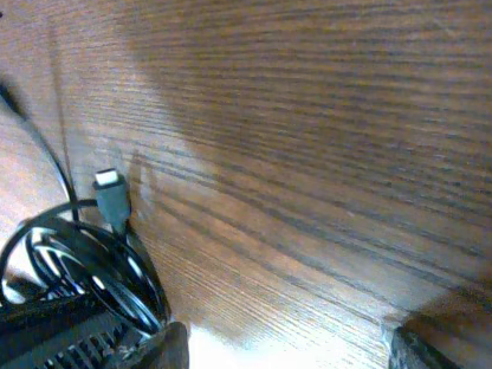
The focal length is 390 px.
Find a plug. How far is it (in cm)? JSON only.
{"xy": [111, 188], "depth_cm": 16.4}
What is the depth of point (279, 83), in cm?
8.9
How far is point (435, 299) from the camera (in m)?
0.085
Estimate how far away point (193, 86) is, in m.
0.111
